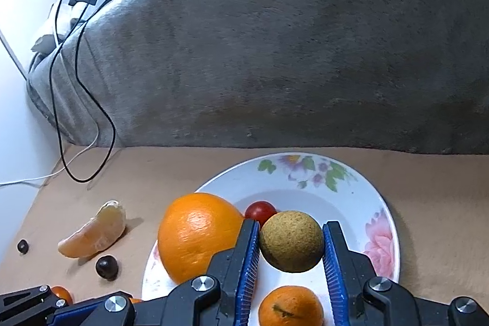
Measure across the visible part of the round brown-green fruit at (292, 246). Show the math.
True size ~ 2.5 cm
Endpoints: (292, 210), (292, 273)
Apparent size = 273 - 210 = 63 px
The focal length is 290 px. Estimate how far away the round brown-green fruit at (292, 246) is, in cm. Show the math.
Distance from the camera = focal length * true size / apparent size = 290 * 2.5 / 63 = 11.5 cm
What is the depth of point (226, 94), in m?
0.241
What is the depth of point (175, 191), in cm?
28.4
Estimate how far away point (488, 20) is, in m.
0.120
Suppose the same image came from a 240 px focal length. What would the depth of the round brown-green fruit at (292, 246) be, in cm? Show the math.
Distance from the camera = focal length * true size / apparent size = 240 * 2.5 / 63 = 9.5 cm
